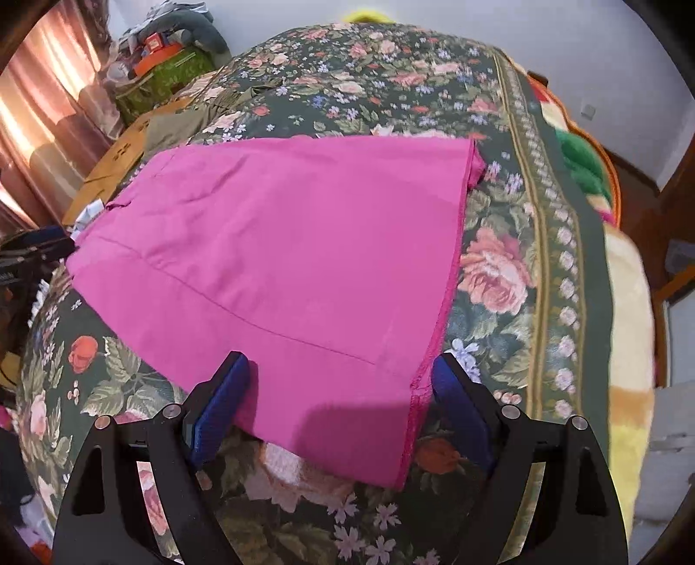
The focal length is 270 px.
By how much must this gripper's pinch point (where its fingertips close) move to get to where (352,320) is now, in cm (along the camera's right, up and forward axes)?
(0.5, 2.1, 0.2)

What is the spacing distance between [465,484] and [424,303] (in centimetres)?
9.5

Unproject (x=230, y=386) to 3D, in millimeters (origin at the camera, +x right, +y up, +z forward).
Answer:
(-41, -37, 90)

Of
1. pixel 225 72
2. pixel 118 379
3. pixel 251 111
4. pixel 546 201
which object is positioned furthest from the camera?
pixel 225 72

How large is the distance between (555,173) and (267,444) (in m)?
0.299

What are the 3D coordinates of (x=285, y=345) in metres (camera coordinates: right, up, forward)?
(-0.025, -0.027, 0.120)

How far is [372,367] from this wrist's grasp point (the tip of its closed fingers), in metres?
0.019

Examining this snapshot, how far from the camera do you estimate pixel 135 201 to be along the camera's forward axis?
0.190 m

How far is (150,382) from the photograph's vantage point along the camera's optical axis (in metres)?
0.098

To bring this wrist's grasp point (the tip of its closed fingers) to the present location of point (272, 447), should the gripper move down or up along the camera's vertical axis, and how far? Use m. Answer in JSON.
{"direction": "down", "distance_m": 0.032}

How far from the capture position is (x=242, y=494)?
7.7 centimetres

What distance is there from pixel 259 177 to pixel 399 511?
23.9 centimetres

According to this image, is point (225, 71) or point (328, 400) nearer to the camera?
point (328, 400)

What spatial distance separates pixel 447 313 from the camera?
5.40 inches

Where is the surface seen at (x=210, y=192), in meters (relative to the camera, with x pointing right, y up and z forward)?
(-0.108, 0.079, 0.194)

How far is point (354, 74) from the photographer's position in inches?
13.64

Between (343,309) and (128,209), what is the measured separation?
21.7cm

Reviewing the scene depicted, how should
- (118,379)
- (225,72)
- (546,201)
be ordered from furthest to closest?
(225,72) > (546,201) > (118,379)

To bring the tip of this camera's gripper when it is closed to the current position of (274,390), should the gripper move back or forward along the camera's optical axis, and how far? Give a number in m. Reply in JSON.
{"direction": "back", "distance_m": 0.022}

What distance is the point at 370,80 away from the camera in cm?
32.9

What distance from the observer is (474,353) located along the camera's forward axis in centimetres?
12.6

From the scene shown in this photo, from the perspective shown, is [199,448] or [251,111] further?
[251,111]

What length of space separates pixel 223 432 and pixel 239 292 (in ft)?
0.246

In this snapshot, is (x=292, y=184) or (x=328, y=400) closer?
(x=328, y=400)

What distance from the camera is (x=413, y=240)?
0.516ft

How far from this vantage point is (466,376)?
3.48 inches

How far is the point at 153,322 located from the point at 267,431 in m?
0.081
